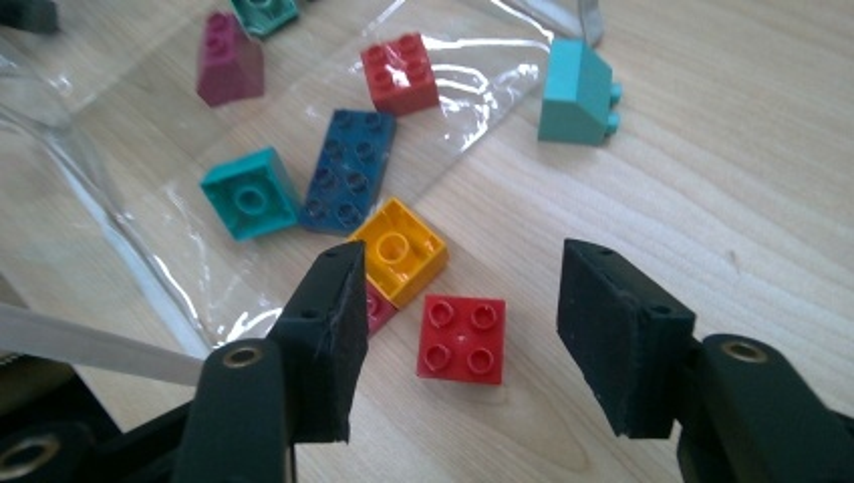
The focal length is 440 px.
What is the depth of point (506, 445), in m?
0.167
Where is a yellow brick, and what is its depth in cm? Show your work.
Pixel: (399, 248)
Edges: (366, 221), (428, 284)
Size in pixels = sqrt((428 - 366)^2 + (284 - 221)^2) = 88 px
Physical size: about 3.7 cm
Distance = focal length * physical size / size in pixels = 440 * 3.7 / 88 = 18.5 cm
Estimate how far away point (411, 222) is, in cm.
18.1
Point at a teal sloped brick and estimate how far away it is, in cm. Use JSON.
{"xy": [575, 93], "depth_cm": 17.7}
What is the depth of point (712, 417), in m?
0.061
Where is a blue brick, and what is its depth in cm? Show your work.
Pixel: (347, 170)
Edges: (328, 232), (370, 110)
Size in pixels = sqrt((370 - 328)^2 + (232 - 110)^2) = 129 px
Physical size: about 6.3 cm
Distance = focal length * physical size / size in pixels = 440 * 6.3 / 129 = 21.5 cm
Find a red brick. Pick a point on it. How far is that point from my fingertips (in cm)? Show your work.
Where the fingertips would meet: at (460, 275), depth: about 11.2 cm
Red brick: at (462, 337), depth: about 16.4 cm
Forward = object depth - fingertip depth = 16.4 - 11.2 = 5.2 cm
Right of the fingertips: about 0.5 cm
Down from the fingertips: about 2.7 cm
Straight-line distance = sqrt(forward^2 + right^2 + down^2) = sqrt(5.2^2 + 0.5^2 + 2.7^2) = 5.9 cm
